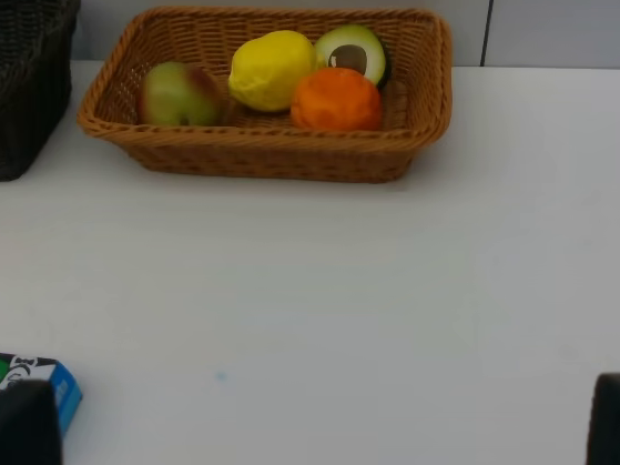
[request] What's the distance between the spot at x=599, y=350 and the spot at x=392, y=420 (inches)?
[reply] 5.6 in.
[request] What is the depth value of the spot at x=290, y=422 (inches)?
[reply] 16.0 in.
[request] From where this photo was taken, how far away is the spot at x=303, y=76 (inches)?
[reply] 22.6 in.
[request] Compare the spot at x=392, y=420 with the spot at x=8, y=428: which one is closer to the camera?
[reply] The spot at x=8, y=428.
